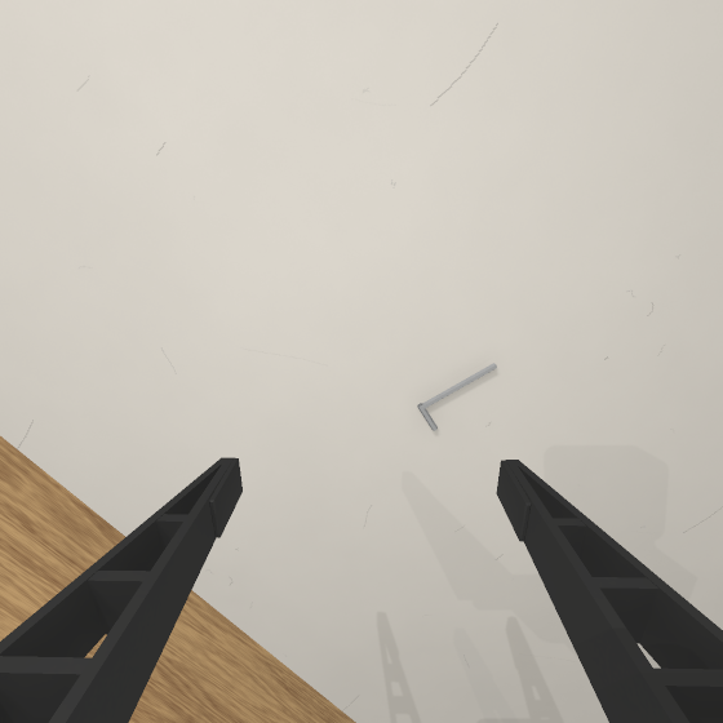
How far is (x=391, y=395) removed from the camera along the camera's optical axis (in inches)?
7.45

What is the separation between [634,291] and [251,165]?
0.589ft

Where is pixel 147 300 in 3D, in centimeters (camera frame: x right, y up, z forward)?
(-9.7, 2.8, 17.1)

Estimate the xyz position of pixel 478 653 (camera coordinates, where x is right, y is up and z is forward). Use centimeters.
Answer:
(7.8, -19.5, 25.2)

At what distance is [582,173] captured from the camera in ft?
0.52

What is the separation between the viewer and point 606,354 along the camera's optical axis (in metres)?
0.18

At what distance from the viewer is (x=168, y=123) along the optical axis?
149 mm

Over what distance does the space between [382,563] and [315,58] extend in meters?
0.25

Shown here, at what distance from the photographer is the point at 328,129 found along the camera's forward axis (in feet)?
0.49

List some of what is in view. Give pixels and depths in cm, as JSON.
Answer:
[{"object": "hex key", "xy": [449, 391], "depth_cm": 18.6}]

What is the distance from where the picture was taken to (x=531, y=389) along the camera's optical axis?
190mm

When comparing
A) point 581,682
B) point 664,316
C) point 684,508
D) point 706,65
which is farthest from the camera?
point 581,682

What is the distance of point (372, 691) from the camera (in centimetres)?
26.1

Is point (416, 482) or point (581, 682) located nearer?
point (416, 482)

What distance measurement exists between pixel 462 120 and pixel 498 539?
215 millimetres

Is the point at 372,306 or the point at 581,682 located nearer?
the point at 372,306

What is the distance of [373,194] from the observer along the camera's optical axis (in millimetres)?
159

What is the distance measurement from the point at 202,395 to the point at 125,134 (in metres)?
0.11
